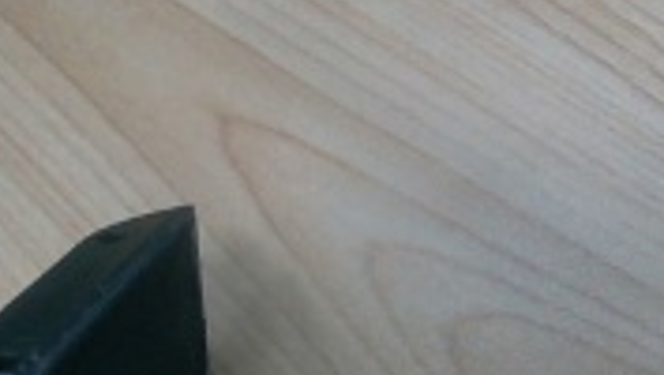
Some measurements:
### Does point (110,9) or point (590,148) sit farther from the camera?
point (110,9)

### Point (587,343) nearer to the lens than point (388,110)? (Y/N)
Y

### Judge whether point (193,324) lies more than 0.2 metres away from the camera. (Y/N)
N

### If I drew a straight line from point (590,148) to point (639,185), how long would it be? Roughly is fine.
about 0.01 metres

